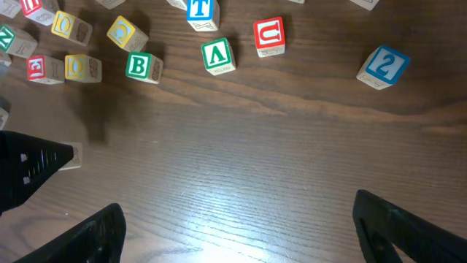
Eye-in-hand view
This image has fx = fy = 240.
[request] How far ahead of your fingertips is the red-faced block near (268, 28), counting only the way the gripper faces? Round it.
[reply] 0.20 m
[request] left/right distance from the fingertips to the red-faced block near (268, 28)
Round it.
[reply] right by 0.04 m
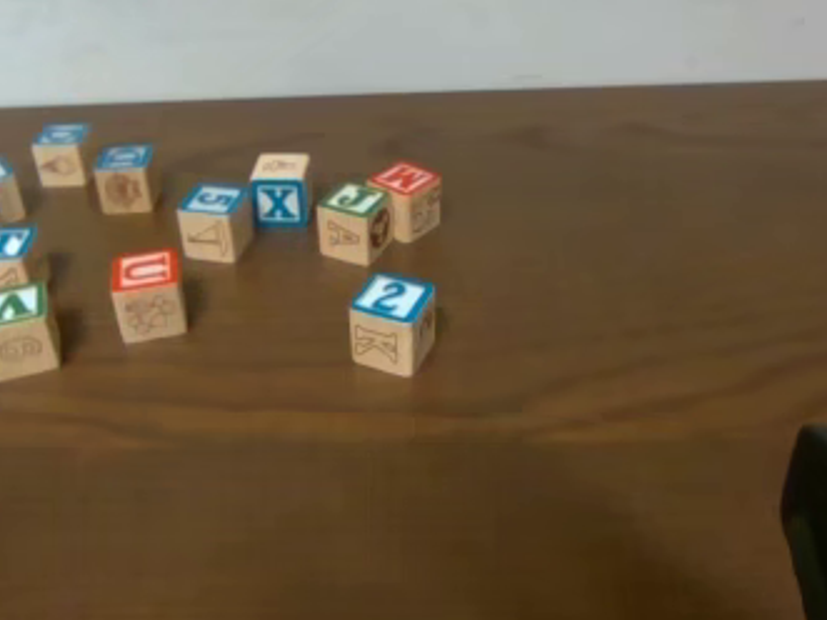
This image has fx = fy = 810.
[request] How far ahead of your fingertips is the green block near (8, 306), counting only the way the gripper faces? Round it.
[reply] 0.24 m
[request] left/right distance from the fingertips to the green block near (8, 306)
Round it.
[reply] left by 0.15 m
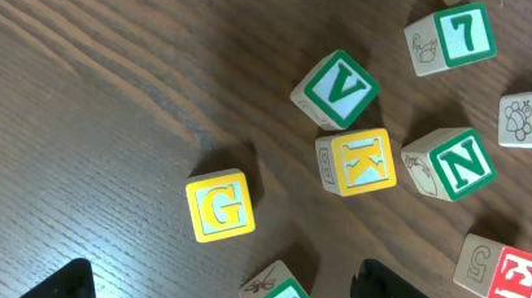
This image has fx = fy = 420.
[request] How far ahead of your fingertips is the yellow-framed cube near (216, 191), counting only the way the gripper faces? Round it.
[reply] 0.10 m
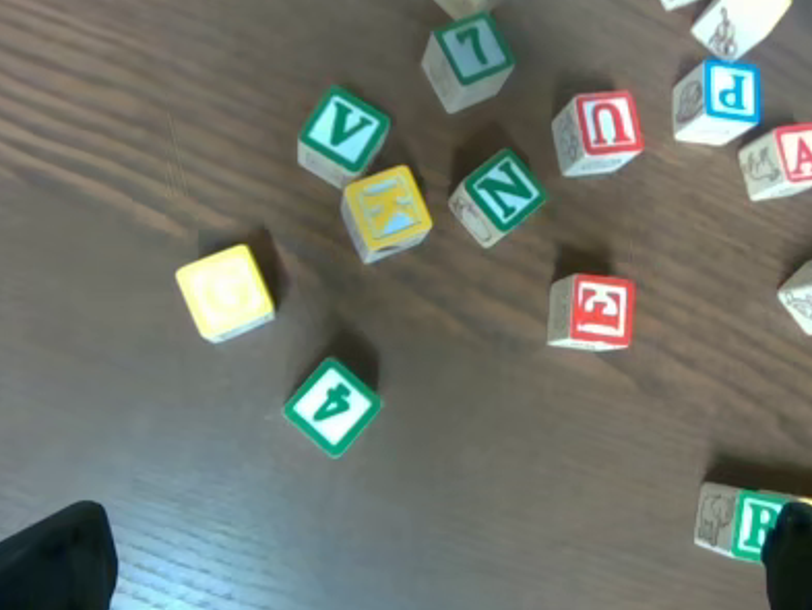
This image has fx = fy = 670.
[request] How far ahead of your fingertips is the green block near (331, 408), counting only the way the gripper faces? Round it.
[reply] 0.15 m
